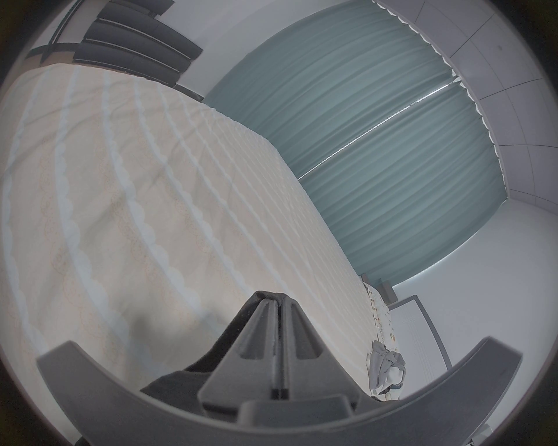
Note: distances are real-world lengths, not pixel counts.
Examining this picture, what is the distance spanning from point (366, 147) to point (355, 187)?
40.8 centimetres

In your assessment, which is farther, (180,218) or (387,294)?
(387,294)

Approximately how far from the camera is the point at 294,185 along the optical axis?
0.911m

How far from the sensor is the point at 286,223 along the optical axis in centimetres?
47.2

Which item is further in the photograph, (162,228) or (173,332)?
(162,228)

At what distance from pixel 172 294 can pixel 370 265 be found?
1.891m

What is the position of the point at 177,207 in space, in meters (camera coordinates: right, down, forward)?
(-0.137, -0.021, 0.181)

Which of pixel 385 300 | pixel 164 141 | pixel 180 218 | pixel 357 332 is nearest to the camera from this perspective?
pixel 180 218

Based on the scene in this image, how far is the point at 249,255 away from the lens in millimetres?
256

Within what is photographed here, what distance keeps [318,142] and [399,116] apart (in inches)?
34.64

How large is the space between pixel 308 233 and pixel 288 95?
149.9 centimetres

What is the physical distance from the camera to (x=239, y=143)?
1.699 ft

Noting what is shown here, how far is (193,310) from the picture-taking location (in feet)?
0.443

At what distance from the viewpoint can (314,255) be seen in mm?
529

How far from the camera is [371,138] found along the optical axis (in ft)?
3.882

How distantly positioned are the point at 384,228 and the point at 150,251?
177.9 cm

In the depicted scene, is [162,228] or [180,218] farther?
[180,218]

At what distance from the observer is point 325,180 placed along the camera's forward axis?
1.434 m

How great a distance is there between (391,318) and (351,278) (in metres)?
0.891

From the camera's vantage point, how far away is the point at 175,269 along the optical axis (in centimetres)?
14.3

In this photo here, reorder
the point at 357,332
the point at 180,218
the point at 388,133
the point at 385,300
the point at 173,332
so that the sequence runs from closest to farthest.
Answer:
the point at 173,332, the point at 180,218, the point at 357,332, the point at 388,133, the point at 385,300

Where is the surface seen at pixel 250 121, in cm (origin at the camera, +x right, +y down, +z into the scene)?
(-30.5, -112.1, 146.6)

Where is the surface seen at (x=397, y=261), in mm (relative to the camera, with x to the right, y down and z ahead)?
(1381, 444, 1432)
